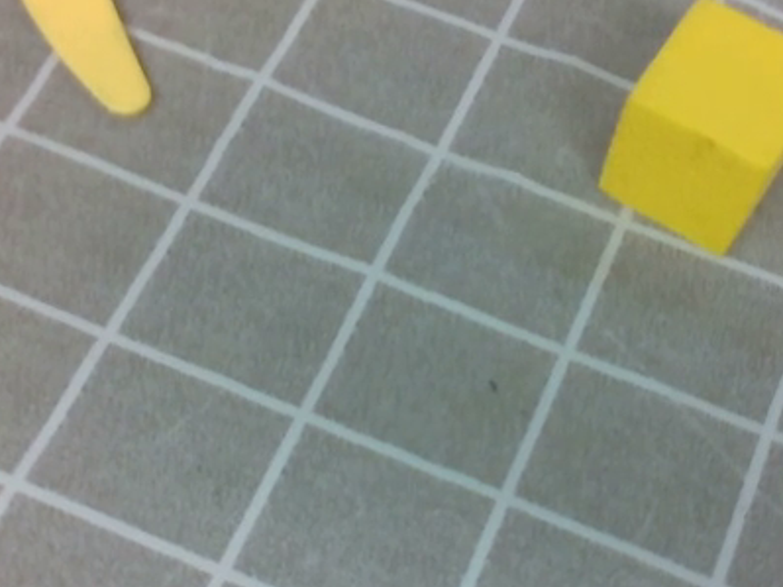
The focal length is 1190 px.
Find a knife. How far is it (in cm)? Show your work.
Pixel: (69, 12)
Endpoints: (42, 34), (116, 4)
Size in pixels = sqrt((116 - 42)**2 + (34 - 4)**2) = 80 px
Physical size ~ 2.0 cm
Distance = focal length * physical size / size in pixels = 1190 * 2.0 / 80 = 29.8 cm
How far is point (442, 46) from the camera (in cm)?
30.6
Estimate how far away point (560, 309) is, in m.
0.278
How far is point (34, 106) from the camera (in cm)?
29.1
